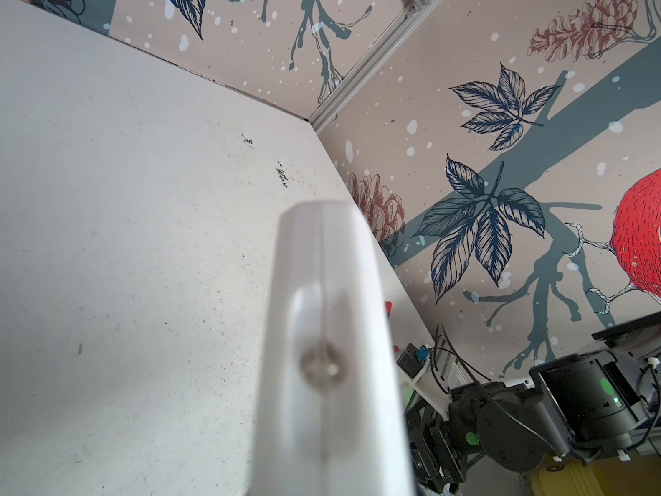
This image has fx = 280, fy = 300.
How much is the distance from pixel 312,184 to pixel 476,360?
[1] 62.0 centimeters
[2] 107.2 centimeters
1
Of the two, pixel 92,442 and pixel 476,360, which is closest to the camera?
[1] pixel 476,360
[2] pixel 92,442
2
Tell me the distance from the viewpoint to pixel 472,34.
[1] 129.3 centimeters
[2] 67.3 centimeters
2
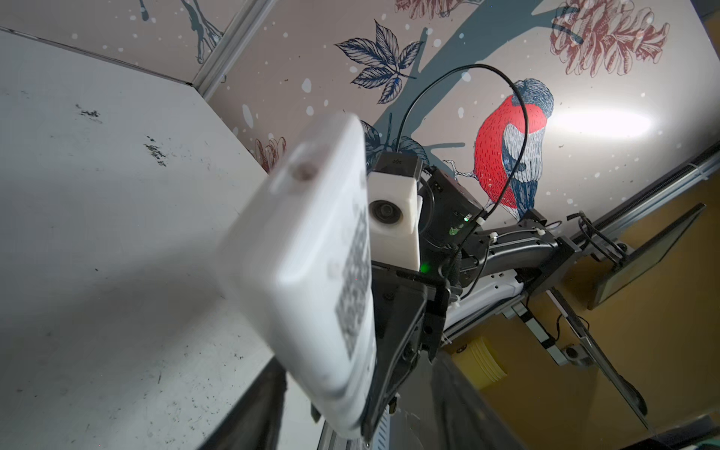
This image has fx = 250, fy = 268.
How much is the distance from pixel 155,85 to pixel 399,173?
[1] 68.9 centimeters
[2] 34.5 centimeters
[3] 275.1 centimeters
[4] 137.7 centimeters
1
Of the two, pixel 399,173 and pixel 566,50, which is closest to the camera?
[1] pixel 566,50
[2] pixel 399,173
2
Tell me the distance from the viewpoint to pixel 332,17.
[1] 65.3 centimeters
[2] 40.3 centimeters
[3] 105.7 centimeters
1
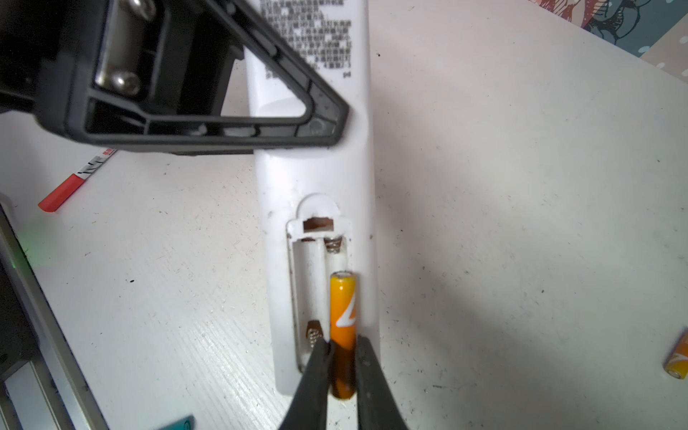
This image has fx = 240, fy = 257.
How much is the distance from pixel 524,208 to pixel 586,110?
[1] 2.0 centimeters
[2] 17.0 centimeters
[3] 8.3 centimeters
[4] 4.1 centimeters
2
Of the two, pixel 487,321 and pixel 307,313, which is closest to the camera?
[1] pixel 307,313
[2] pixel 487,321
1
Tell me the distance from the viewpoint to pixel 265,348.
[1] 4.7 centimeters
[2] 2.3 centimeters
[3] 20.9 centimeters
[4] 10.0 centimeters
3
